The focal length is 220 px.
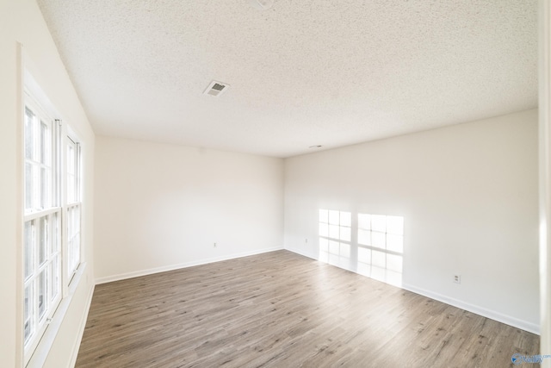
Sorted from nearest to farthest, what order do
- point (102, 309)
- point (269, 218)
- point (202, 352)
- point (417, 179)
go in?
point (202, 352)
point (102, 309)
point (417, 179)
point (269, 218)

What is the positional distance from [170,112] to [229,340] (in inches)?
105

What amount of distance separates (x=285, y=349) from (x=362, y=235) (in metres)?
2.65

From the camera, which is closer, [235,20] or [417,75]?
[235,20]

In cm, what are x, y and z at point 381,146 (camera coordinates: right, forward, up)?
(190, 397, 68)

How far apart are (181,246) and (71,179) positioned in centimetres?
252

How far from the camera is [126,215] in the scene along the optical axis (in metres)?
4.04

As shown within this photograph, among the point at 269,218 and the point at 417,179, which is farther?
the point at 269,218

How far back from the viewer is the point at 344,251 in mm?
4598

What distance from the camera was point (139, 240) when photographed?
4121 millimetres

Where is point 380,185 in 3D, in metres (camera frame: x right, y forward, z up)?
(1.88, 3.98, -0.03)

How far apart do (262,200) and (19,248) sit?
4.94 m

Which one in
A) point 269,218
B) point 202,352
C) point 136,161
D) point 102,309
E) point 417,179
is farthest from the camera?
point 269,218

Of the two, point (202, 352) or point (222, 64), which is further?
point (202, 352)

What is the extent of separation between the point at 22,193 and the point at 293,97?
2036mm

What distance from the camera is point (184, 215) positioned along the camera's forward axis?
15.2ft

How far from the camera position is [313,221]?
532 centimetres

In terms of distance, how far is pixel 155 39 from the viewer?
1.41 meters

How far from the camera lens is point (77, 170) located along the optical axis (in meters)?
2.62

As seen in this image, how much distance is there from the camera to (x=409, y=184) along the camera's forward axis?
3590 mm

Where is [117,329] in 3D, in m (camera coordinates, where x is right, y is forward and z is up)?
(-1.78, 2.51, -1.64)

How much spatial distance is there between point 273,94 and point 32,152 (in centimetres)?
183

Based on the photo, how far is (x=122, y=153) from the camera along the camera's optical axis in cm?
402
